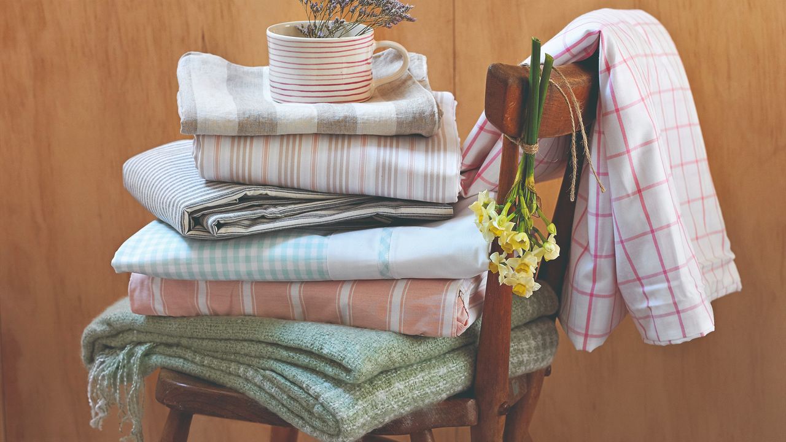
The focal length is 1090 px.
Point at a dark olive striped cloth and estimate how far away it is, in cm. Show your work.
Location: (250, 204)
Edge pixels: (125, 182), (451, 215)
Size in pixels = sqrt((451 - 125)^2 + (215 - 182)^2) = 328 px
Real size ≈ 29.0 cm
Distance from the camera = focal length * real size / size in pixels = 1090 * 29.0 / 328 = 96.4 cm
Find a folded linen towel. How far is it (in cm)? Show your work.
Location: (313, 255)
Edge pixels: (112, 261), (486, 248)
Size in pixels = sqrt((486 - 112)^2 + (261 - 248)^2) = 374 px
Real size ≈ 32.6 cm
Distance from the camera = focal length * real size / size in pixels = 1090 * 32.6 / 374 = 95.0 cm
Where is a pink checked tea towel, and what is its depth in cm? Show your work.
Location: (643, 186)
Edge pixels: (603, 10), (658, 342)
Size in pixels = sqrt((658 - 603)^2 + (342 - 10)^2) = 337 px
Real size ≈ 29.8 cm
Distance from the camera = focal length * real size / size in pixels = 1090 * 29.8 / 337 = 96.4 cm
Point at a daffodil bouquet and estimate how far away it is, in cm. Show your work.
Location: (522, 201)
Edge pixels: (513, 290), (538, 40)
Size in pixels = sqrt((538 - 513)^2 + (290 - 40)^2) = 251 px
Real size ≈ 19.6 cm
Distance from the camera = focal length * real size / size in pixels = 1090 * 19.6 / 251 = 85.1 cm
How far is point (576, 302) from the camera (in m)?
0.995
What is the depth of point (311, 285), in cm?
95.9
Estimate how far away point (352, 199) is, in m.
0.973
